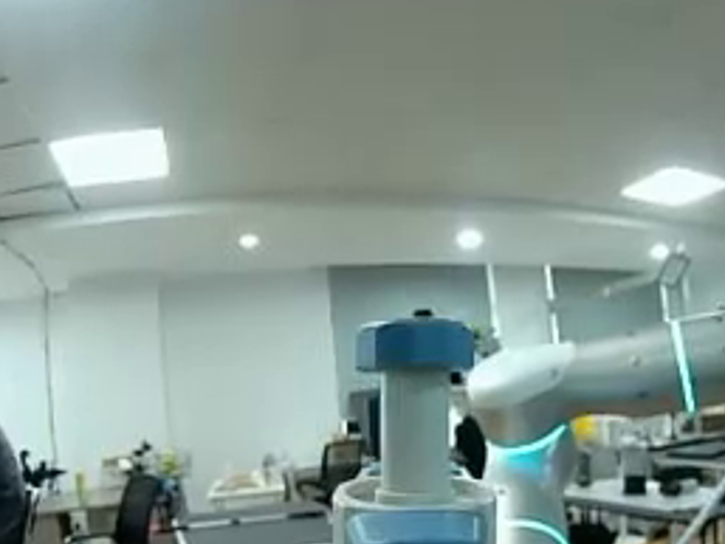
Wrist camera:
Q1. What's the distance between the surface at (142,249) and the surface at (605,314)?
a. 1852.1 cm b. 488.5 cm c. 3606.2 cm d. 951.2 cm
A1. b.

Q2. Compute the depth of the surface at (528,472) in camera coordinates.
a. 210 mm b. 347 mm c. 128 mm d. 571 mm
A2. d.

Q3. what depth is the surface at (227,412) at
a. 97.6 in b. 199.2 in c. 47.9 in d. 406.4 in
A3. b.

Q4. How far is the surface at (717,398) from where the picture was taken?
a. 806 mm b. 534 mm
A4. b.

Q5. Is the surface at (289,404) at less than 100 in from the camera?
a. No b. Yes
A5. a.

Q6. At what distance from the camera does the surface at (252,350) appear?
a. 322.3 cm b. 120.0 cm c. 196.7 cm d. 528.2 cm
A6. d.

